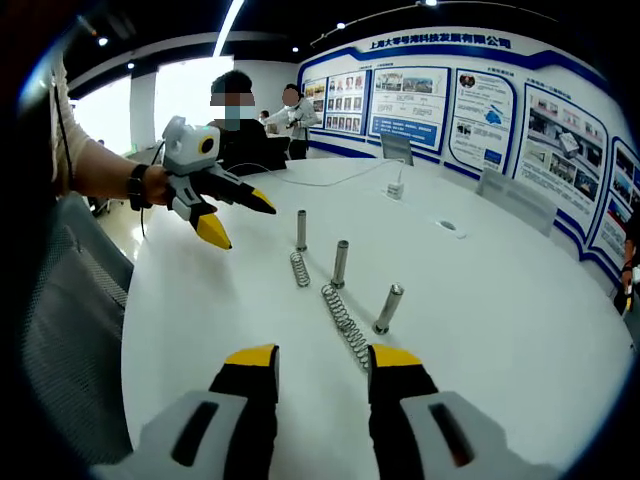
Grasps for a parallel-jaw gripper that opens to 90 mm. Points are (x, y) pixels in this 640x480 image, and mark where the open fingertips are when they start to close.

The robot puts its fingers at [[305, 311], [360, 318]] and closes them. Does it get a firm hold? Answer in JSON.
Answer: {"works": false, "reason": "slips"}

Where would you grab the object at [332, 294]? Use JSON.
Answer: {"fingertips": [[311, 268], [365, 276]]}

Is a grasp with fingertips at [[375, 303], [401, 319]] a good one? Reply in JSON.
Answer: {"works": true}

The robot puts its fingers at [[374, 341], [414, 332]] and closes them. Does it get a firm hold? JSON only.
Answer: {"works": false, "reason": "misses"}

